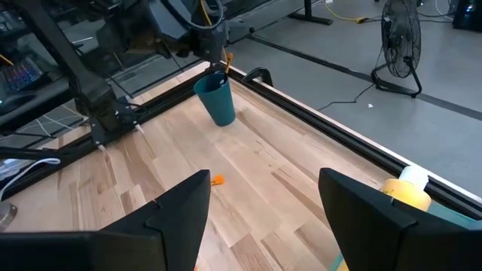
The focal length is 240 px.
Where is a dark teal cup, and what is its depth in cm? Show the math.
Position in the image: (213, 80)
Edges: (206, 76), (230, 123)
Size in pixels = sqrt((230 - 206)**2 + (123 - 76)**2) = 53 px
True size ~ 12.5 cm
Distance from the camera = focal length * true size / size in pixels = 240 * 12.5 / 53 = 56.6 cm
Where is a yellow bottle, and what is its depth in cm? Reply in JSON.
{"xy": [405, 187], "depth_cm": 27.1}
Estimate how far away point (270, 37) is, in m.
3.120
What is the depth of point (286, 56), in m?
2.659
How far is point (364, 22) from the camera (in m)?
2.797
